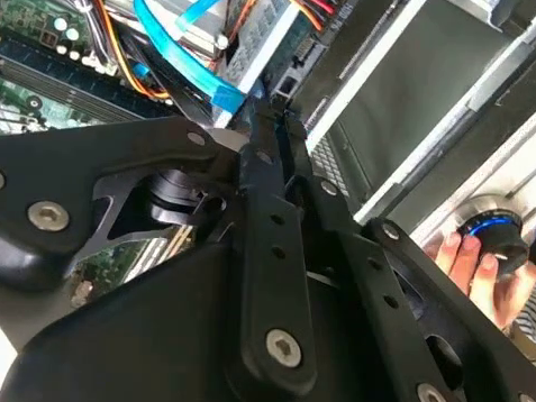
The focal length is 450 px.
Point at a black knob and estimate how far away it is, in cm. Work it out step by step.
Position in the image: (496, 227)
Opposite edges: (480, 214), (522, 263)
Size in the image = sqrt((522 - 480)^2 + (263 - 214)^2) = 65 px
Actual size: about 5.7 cm
Depth = focal length * actual size / size in the image = 450 * 5.7 / 65 = 39.5 cm
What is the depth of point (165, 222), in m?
0.11
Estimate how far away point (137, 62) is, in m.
0.28
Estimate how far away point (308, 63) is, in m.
0.19
